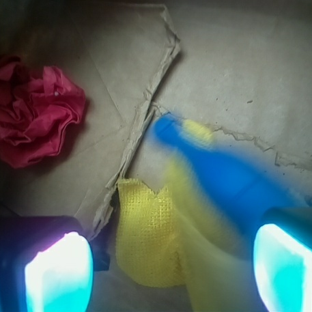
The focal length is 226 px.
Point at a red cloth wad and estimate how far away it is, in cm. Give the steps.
Pixel: (29, 115)
Endpoints: (25, 66), (50, 156)
Span in the image = sqrt((50 - 25)^2 + (156 - 66)^2) = 93 px
Real span: about 5.2 cm
Distance = focal length * real span / span in the image = 226 * 5.2 / 93 = 12.6 cm
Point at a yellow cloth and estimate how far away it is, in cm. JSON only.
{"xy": [148, 236], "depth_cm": 12.1}
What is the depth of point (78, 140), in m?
0.144
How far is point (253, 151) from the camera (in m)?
0.126
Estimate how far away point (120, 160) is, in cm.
13.7
